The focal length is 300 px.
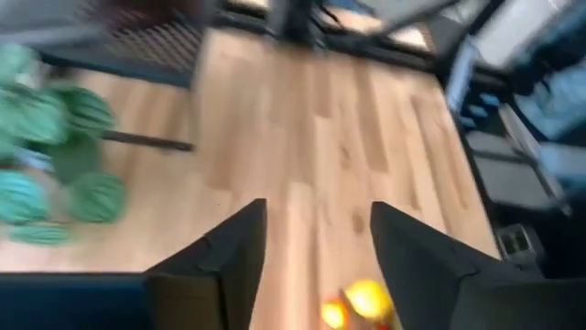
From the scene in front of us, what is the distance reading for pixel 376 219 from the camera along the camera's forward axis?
0.332ft

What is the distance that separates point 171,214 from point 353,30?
1.864 feet

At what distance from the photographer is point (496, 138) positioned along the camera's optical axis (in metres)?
2.081

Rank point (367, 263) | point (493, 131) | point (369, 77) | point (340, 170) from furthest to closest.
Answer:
point (493, 131), point (369, 77), point (340, 170), point (367, 263)

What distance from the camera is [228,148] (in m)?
0.462

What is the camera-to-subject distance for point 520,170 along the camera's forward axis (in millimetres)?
1961

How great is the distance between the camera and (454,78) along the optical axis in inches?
26.09

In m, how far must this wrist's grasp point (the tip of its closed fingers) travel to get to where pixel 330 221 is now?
0.338

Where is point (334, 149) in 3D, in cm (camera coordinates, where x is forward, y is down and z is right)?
(51.5, -3.0, 6.9)

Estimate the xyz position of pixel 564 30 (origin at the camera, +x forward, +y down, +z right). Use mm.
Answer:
(681, -316, 624)

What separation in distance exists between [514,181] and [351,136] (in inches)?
73.79

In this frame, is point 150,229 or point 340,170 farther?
point 340,170

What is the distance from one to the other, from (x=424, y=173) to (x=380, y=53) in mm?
310

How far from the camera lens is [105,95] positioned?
1.487 feet

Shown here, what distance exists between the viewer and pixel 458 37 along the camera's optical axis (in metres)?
0.640

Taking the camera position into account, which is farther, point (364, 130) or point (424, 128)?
point (424, 128)

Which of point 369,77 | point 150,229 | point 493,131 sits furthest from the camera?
point 493,131

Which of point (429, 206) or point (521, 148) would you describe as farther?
point (521, 148)

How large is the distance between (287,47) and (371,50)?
196 mm

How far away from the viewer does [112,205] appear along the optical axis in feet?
1.053

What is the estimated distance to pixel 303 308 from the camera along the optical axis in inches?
14.42

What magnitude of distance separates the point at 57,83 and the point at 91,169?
0.093 meters

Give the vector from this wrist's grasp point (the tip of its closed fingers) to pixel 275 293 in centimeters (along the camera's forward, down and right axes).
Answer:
(25.7, 13.7, -3.5)

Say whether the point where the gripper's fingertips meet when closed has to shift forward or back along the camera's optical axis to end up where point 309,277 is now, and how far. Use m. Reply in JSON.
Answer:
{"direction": "forward", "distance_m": 0.279}

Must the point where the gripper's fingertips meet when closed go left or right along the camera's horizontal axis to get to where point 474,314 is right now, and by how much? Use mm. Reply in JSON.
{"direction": "right", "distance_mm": 24}

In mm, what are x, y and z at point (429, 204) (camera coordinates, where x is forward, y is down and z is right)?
(504, 64, 230)

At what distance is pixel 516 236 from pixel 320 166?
33.0 centimetres
